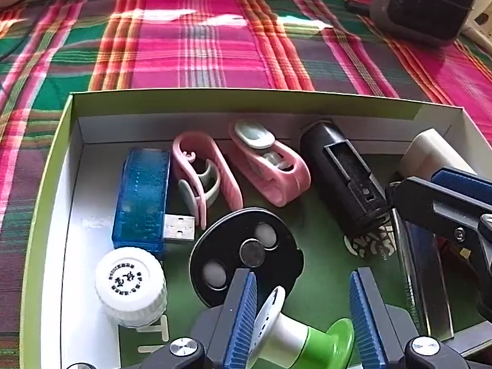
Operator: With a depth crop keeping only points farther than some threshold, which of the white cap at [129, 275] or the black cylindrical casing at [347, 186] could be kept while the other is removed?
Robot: The black cylindrical casing
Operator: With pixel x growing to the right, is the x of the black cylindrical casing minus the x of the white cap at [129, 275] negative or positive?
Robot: Positive
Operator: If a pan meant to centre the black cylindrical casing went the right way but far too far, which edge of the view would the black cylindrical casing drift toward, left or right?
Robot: Left
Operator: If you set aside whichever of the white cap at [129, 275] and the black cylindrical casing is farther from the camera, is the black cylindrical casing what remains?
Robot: No
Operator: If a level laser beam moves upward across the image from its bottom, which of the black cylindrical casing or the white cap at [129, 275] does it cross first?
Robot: The white cap
